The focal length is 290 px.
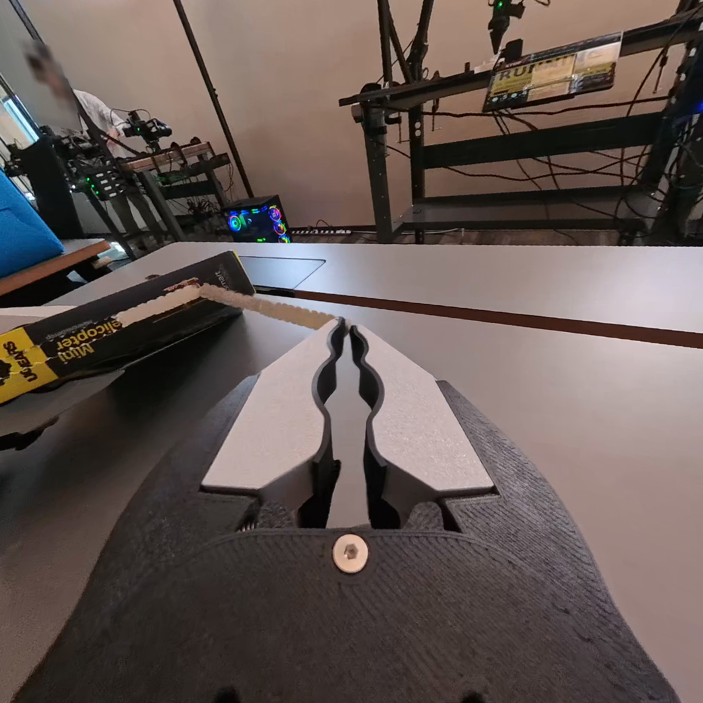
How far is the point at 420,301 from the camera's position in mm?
334

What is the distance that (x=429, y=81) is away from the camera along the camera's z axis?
113.2 centimetres

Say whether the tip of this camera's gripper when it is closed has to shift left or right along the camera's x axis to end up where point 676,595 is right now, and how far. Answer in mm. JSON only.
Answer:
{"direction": "right", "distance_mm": 139}

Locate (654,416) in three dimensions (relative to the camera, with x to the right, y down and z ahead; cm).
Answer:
(18.9, 4.0, 18.4)

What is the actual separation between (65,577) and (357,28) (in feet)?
9.210

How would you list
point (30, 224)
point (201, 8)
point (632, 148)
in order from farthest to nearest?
point (201, 8)
point (632, 148)
point (30, 224)

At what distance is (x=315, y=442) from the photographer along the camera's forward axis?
0.075 m

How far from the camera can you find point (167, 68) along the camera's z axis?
264.5 cm

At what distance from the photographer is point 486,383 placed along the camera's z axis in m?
0.228

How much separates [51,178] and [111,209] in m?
3.104

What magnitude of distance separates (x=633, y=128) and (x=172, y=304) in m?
2.075

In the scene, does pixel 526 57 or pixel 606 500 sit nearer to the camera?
pixel 606 500

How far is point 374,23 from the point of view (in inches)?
72.76

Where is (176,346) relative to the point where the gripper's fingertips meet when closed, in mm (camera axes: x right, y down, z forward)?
(-212, 9, 206)

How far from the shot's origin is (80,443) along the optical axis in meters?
0.262

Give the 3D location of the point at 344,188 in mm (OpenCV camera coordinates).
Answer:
(-63, -1447, 2617)

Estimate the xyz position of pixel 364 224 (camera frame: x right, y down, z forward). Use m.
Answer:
(0.118, -1.182, 2.747)

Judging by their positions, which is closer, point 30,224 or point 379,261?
point 379,261

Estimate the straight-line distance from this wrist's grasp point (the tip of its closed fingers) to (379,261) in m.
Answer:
0.310

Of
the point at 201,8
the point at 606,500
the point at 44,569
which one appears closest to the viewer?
the point at 606,500

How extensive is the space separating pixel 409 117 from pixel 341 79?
2.721 ft

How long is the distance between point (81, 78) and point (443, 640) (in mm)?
5139

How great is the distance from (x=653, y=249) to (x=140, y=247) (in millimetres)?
4672

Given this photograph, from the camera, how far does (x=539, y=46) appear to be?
61.41 inches

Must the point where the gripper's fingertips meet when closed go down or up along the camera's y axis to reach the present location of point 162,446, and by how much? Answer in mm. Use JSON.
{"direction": "down", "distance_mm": 93}

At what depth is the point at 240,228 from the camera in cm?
257.8

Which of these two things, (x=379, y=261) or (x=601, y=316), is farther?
(x=379, y=261)
